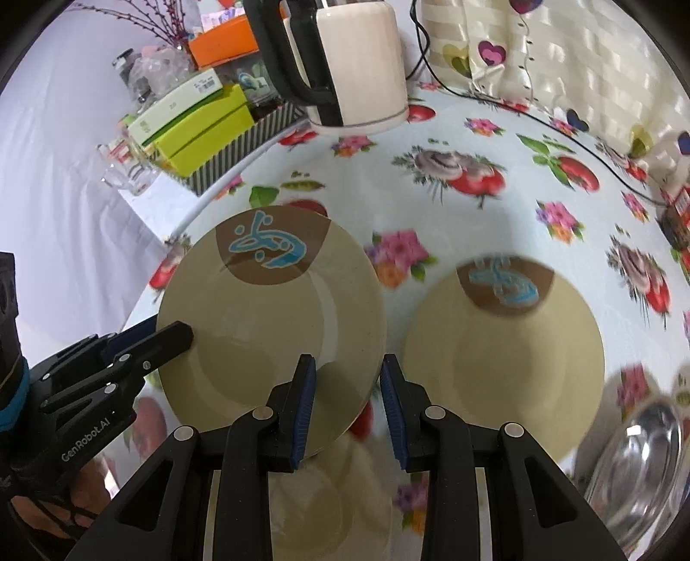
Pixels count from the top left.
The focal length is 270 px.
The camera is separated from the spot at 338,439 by 6 in.
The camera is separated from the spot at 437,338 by 6 in.
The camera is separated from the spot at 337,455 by 5 in.
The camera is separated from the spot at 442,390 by 6 in.
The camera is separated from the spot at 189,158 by 12 in.
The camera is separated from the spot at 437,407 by 3 in.
